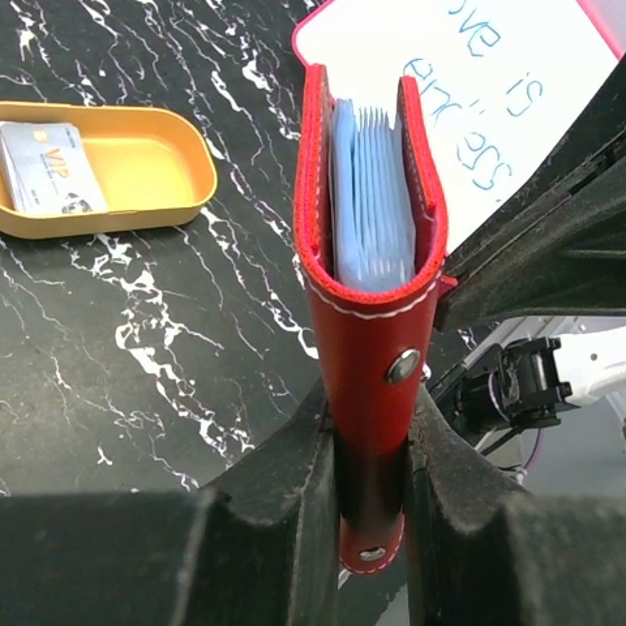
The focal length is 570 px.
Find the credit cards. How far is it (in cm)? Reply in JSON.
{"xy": [46, 167], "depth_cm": 44.4}
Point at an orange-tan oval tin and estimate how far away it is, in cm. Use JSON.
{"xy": [88, 226], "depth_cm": 45.4}
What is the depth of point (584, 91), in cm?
65.9
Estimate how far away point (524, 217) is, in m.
0.145
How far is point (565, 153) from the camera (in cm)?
14.5
